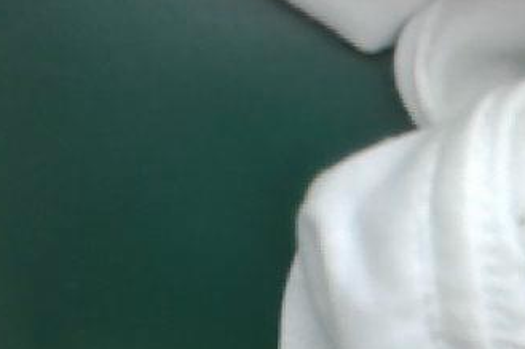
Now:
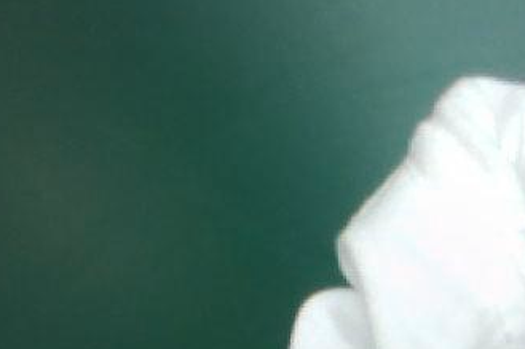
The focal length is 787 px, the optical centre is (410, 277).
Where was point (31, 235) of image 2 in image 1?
out of view
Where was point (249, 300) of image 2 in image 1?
out of view
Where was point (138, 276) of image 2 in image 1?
out of view
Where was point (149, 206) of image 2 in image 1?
out of view
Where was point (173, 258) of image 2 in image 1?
out of view
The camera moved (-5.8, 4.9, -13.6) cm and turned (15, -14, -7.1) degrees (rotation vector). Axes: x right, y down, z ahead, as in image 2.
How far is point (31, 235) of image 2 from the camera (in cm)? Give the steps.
Same point in image 1: out of view, so can't triangulate
Depth by eye ≈ 28.1 cm
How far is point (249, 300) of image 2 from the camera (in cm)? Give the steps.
Same point in image 1: out of view, so can't triangulate
Depth by eye ≈ 26.5 cm
